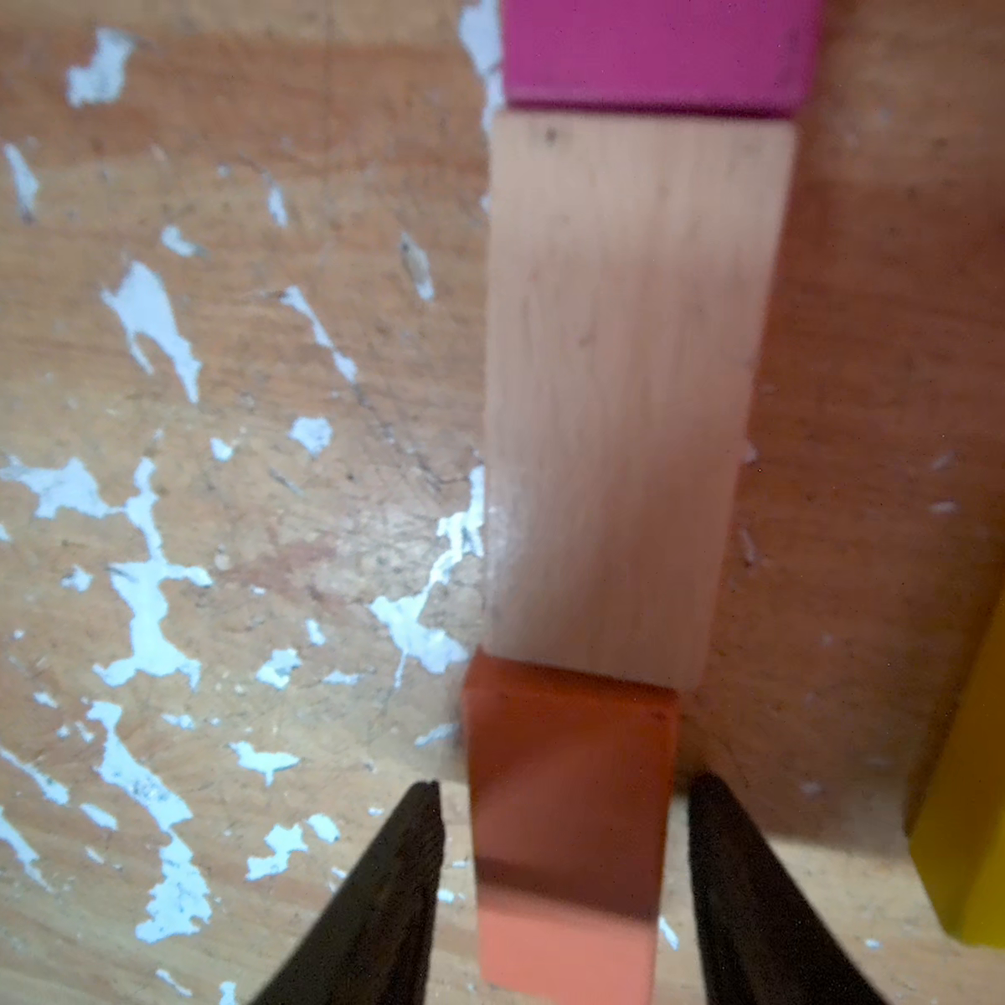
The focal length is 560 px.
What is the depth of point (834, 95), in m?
0.06
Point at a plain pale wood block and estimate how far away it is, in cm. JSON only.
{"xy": [633, 207], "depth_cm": 5.7}
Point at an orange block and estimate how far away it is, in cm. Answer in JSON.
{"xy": [572, 738], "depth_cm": 7.8}
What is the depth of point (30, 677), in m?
0.12
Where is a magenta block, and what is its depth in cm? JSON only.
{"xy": [616, 54], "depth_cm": 5.3}
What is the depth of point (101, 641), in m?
0.11
